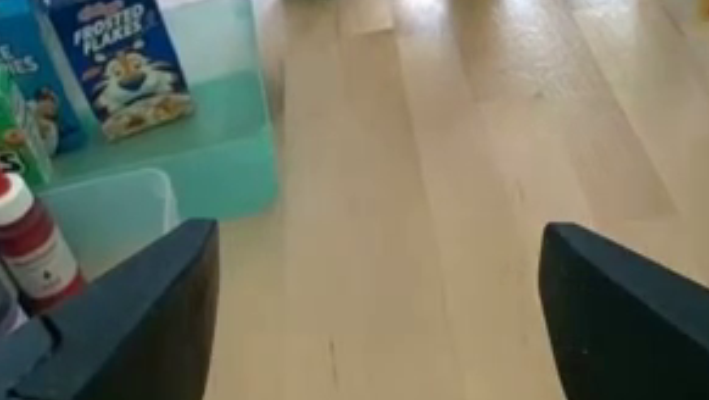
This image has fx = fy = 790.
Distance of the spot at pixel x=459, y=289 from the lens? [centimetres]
45.9
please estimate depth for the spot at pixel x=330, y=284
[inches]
18.7
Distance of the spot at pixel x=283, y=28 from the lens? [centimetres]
68.0
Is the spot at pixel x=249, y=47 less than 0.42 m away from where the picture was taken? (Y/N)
N.
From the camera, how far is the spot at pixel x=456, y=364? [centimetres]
42.5
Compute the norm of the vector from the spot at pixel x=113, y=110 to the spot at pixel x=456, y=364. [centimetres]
31.8
